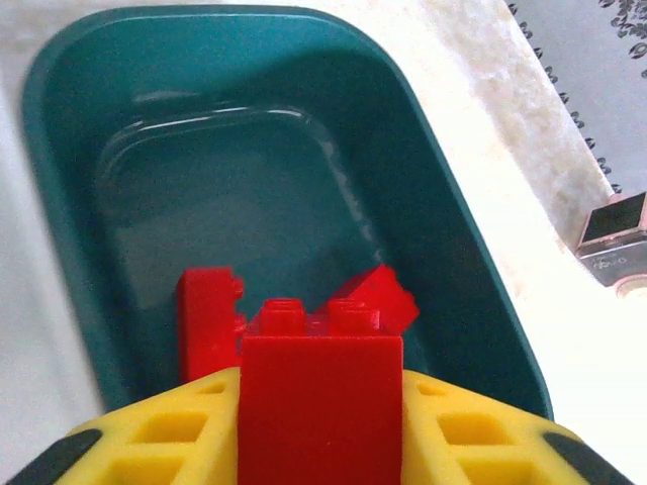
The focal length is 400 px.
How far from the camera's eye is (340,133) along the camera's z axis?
236mm

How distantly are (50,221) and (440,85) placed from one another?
0.290 m

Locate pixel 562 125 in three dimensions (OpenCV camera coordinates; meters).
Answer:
(0.231, -0.113, 0.369)

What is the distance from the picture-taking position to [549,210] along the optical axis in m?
0.325

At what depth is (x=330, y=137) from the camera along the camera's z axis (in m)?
0.239

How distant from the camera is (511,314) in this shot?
18.4 cm

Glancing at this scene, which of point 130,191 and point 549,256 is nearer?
point 130,191

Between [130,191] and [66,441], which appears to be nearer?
[66,441]

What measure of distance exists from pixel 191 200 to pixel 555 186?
11.92 inches

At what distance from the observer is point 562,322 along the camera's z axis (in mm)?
295

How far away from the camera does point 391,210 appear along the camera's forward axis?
0.740 feet

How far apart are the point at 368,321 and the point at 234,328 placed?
97 mm

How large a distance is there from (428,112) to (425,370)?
18.6cm

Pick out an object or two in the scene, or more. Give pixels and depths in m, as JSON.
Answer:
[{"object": "red lego", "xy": [320, 399], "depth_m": 0.071}, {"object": "dark teal container", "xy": [445, 232], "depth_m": 0.201}]

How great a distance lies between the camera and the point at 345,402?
7.1 centimetres

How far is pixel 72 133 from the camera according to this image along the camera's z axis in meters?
0.154

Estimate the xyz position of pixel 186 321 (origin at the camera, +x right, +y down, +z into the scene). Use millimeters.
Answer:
(-52, 30, 157)

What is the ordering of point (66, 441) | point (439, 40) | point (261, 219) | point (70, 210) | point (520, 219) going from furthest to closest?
point (439, 40) > point (520, 219) > point (261, 219) > point (70, 210) > point (66, 441)
